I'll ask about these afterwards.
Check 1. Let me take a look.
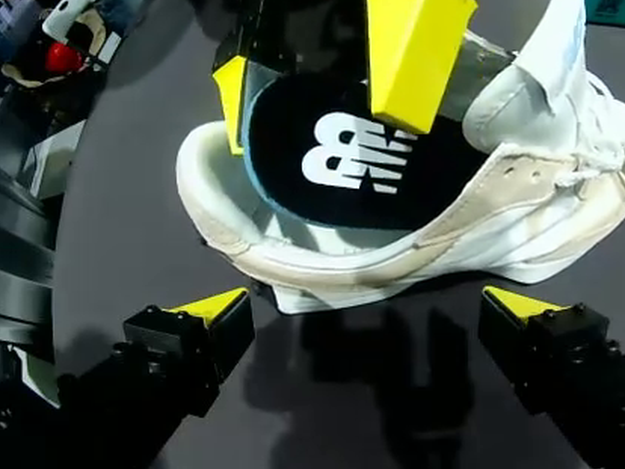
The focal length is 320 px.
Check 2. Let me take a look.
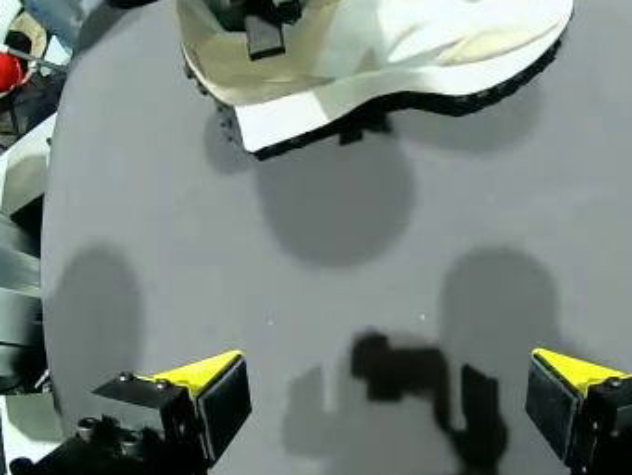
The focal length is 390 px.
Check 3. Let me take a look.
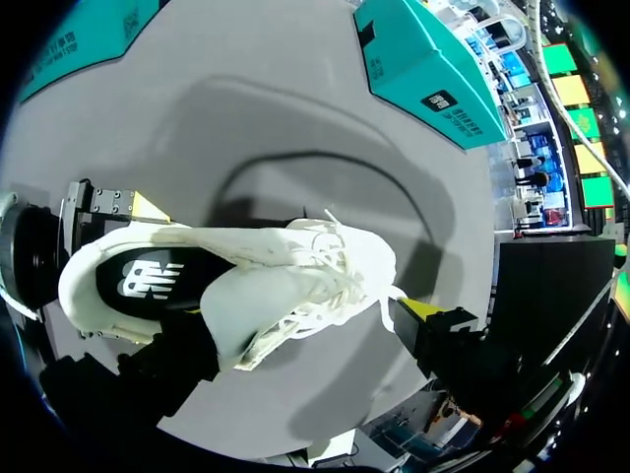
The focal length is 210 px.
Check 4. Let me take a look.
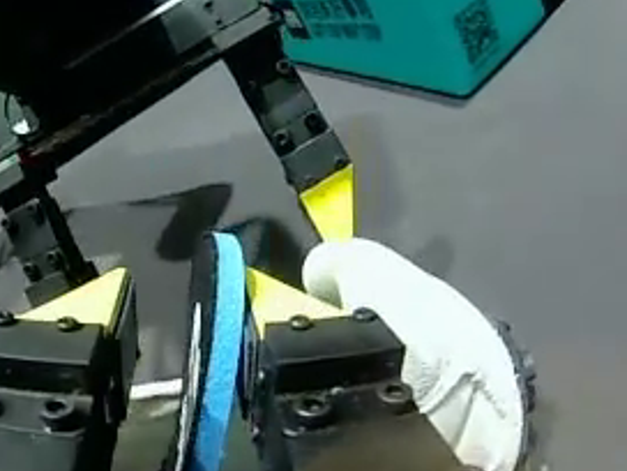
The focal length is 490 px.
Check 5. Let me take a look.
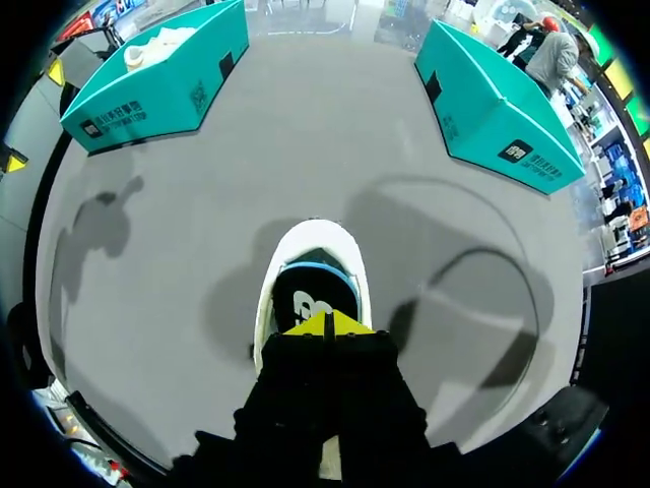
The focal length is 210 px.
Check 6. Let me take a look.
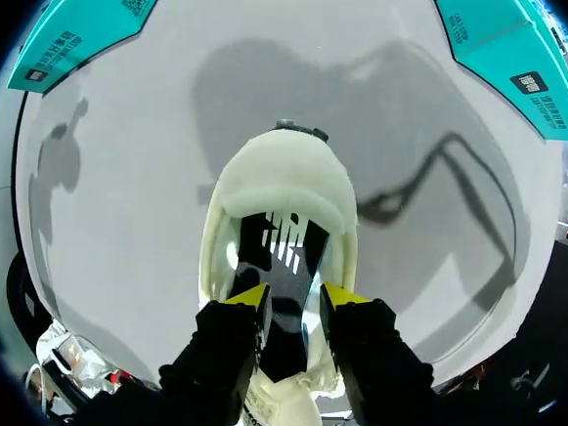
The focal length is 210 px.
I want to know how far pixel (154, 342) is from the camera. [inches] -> About 8.6 inches.
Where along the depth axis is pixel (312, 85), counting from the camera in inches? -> I'd estimate 6.1 inches.
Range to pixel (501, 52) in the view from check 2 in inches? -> 8.5 inches, roughly.
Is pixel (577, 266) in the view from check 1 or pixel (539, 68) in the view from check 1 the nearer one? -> Closer: pixel (539, 68) in the view from check 1
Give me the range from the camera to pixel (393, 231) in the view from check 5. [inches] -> Around 9.8 inches.
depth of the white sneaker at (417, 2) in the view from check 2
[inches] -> Approximately 7.6 inches.
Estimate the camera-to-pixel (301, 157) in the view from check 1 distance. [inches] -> Its depth is about 3.8 inches.
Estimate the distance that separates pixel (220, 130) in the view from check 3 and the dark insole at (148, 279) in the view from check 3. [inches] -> Estimated: 6.3 inches.
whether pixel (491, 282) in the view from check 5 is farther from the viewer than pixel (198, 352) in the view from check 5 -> yes
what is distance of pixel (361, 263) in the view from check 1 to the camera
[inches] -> Around 4.5 inches.
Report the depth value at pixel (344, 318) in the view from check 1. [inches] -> Maybe 7.5 inches.
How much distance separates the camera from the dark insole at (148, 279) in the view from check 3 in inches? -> About 4.5 inches.
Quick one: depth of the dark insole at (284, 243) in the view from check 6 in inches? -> About 5.6 inches.
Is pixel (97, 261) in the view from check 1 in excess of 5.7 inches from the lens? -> yes
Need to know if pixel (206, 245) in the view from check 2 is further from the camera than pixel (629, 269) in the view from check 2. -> yes
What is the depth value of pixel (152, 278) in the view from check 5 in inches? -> 7.8 inches, roughly.
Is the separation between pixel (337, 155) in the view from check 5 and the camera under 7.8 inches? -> no
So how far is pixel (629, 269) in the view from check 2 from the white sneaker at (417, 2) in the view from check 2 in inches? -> My estimate is 8.6 inches.
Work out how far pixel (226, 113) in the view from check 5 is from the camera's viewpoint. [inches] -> 10.7 inches or so.
